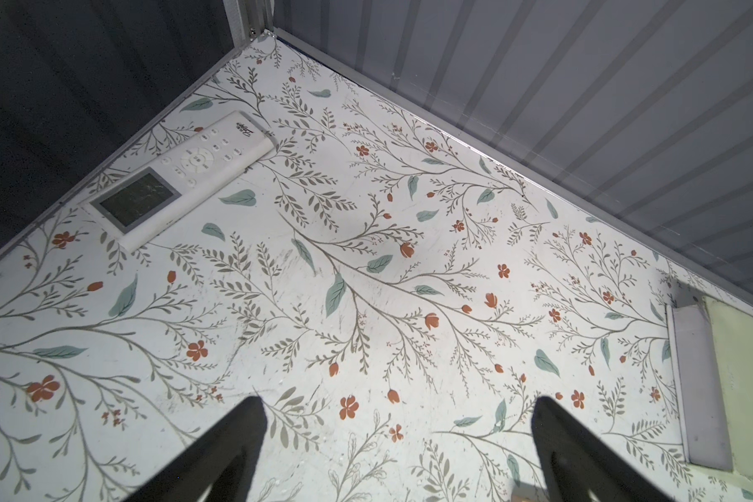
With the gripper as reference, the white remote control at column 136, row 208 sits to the left.
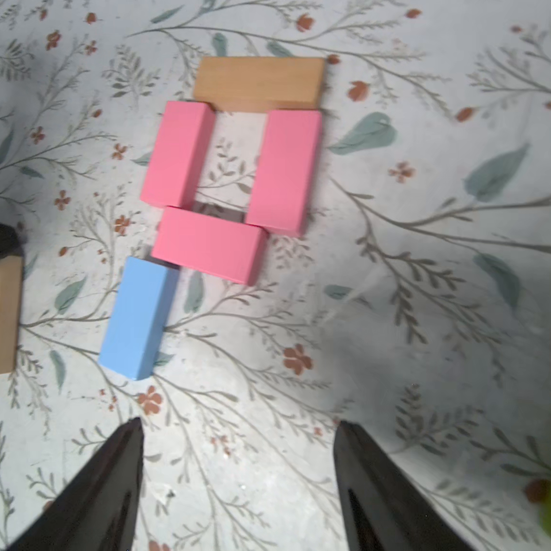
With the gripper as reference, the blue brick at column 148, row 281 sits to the left.
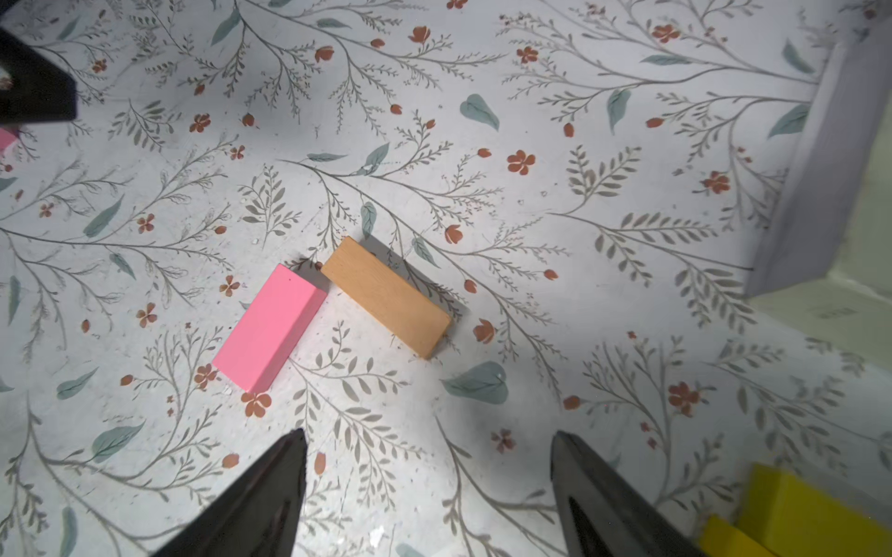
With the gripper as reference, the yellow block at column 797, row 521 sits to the right.
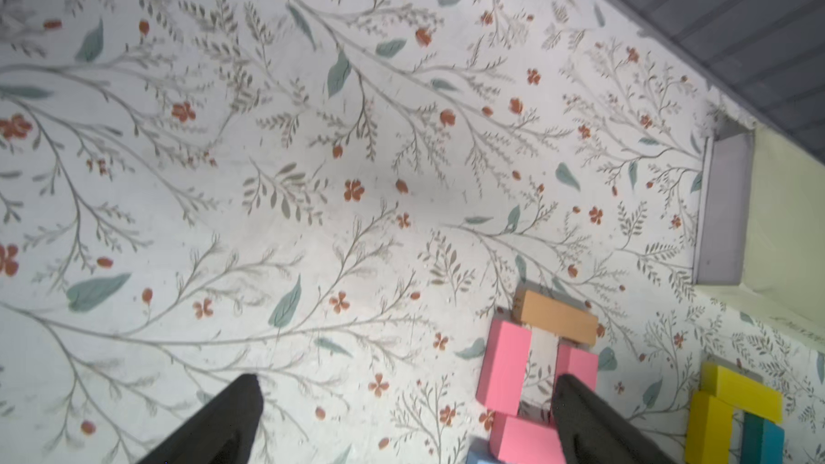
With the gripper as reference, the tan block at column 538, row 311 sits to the right.
